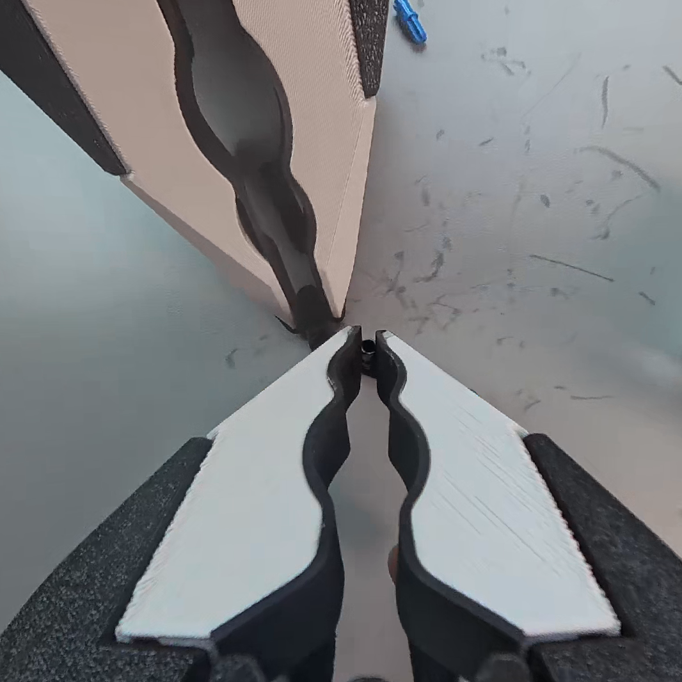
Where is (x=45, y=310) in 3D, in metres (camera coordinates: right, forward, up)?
(-0.102, 0.188, 0.008)

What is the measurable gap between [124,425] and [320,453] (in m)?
0.11

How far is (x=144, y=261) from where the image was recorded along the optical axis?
0.610ft

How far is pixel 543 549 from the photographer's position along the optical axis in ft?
0.23

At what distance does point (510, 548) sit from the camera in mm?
70

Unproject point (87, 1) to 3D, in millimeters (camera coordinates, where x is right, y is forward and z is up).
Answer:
(-50, 114, 66)

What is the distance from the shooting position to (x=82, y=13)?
0.12 metres

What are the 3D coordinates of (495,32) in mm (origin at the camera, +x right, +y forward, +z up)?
(53, 182, 101)

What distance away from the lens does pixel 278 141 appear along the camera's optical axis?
0.19 meters

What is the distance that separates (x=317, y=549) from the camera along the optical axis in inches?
2.81

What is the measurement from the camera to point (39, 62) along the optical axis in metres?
0.12

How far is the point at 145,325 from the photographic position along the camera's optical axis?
0.596 ft

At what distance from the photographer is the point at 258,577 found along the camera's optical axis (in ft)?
0.22
